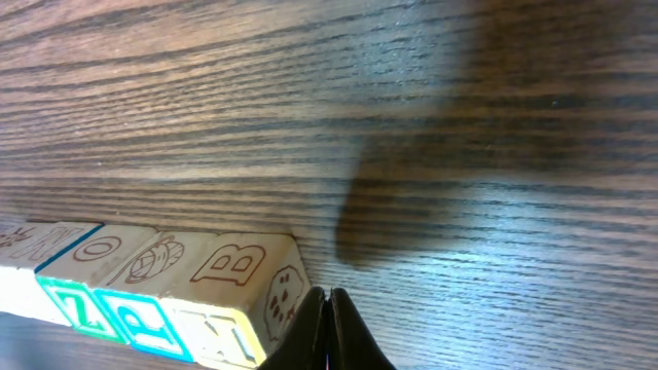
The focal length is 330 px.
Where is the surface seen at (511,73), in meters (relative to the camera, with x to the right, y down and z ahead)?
(0.035, -0.021, 0.063)

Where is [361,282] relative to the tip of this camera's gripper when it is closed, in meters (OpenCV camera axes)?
(0.011, -0.004, 0.010)

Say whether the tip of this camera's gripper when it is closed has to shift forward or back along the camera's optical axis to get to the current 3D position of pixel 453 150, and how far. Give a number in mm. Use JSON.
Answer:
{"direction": "back", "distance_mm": 21}

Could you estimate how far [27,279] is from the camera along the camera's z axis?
0.118 meters

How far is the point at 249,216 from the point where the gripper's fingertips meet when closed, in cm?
3.6

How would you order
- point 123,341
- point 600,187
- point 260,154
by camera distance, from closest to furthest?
1. point 600,187
2. point 260,154
3. point 123,341

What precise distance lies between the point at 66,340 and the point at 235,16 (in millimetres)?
270

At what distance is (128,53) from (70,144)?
0.052m

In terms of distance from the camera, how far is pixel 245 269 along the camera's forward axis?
0.095 meters

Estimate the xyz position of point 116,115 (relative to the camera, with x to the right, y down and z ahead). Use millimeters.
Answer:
(-66, -21, 104)

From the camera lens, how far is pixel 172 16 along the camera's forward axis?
81 mm

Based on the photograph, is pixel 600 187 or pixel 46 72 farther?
pixel 46 72

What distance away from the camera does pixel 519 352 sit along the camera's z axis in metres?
0.097

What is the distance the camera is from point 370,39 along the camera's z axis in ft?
0.225

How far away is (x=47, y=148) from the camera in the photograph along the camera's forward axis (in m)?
0.126

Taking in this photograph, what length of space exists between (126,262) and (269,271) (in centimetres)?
5.4

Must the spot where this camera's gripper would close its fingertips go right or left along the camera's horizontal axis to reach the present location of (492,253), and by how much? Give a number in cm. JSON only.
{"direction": "right", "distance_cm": 4.2}

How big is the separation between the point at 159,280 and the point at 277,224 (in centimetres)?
3.8

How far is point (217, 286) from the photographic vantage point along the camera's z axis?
0.298ft

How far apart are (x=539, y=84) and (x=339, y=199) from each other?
0.052 metres

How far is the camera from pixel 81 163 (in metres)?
0.123

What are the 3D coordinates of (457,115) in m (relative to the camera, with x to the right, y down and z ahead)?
(0.028, -0.014, 0.070)

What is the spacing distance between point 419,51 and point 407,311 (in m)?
0.077

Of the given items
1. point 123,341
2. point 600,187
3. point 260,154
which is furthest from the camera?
point 123,341

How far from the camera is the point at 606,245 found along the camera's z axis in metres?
0.073

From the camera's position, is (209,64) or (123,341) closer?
(209,64)

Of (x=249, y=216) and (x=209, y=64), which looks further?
(x=249, y=216)
